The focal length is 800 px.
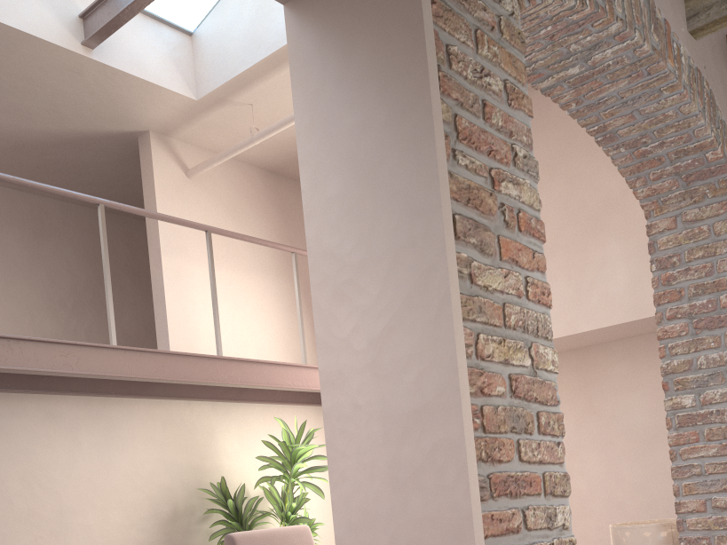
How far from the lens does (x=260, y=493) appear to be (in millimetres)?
6792

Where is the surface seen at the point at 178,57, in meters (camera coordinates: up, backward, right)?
(1.55, -6.75, -1.38)

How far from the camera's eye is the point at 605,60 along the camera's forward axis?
300 centimetres

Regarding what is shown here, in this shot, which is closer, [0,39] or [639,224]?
[0,39]

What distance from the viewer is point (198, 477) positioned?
636 centimetres

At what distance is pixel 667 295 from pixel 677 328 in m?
0.16

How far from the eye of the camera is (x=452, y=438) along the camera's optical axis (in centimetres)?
160

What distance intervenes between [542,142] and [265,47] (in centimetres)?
226

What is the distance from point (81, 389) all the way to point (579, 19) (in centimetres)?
442

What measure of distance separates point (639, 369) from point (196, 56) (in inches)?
169

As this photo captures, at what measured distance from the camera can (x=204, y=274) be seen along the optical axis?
23.5 feet

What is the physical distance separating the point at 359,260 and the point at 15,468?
14.3 feet

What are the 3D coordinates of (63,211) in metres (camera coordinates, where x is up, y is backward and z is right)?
(0.54, -8.31, -2.89)

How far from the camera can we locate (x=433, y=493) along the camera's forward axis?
1.61m

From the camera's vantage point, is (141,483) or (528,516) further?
(141,483)

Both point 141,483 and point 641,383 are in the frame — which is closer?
point 141,483

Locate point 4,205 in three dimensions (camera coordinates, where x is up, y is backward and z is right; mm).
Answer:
(566, -7870, -3265)

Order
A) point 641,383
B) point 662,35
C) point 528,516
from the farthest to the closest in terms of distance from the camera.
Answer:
point 641,383, point 662,35, point 528,516

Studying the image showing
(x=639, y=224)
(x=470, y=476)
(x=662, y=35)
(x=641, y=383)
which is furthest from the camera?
(x=641, y=383)

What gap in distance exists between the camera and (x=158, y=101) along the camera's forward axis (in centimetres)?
673

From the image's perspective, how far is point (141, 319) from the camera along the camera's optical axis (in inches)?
339

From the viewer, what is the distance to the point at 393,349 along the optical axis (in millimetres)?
1739

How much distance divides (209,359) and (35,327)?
2.65 meters
